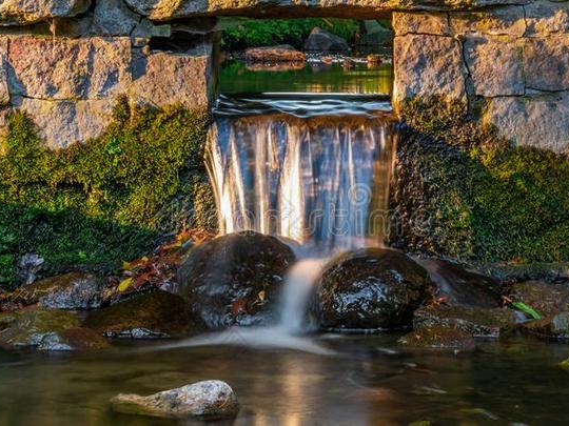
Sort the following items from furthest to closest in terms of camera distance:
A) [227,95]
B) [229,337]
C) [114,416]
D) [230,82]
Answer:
[230,82], [227,95], [229,337], [114,416]

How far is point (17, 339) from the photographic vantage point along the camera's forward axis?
797 centimetres

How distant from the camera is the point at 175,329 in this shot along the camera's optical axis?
8.25 m

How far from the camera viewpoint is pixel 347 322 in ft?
27.6

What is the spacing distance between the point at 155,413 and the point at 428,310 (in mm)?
2717

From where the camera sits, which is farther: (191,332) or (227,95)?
(227,95)

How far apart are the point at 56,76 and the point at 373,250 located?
9.61 ft

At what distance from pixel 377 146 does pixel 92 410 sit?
13.1 feet

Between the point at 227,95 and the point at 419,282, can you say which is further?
the point at 227,95

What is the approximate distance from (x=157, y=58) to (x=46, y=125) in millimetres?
1056

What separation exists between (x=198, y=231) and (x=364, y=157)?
4.96ft

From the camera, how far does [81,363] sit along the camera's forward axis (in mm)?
7405

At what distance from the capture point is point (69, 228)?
9.50 metres

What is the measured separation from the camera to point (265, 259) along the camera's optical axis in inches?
354

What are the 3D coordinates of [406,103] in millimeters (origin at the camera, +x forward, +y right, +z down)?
(9441, 1002, -902)

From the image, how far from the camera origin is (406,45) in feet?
30.8

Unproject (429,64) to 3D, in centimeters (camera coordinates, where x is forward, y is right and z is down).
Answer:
(938, 119, -122)

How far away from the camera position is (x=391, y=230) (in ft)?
31.4

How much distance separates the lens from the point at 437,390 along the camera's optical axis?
6.78m

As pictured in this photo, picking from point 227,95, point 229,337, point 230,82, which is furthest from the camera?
point 230,82

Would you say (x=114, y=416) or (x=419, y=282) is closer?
(x=114, y=416)

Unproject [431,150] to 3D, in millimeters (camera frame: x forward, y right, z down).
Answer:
(9518, 1220, -516)

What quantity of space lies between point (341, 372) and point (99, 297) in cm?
263
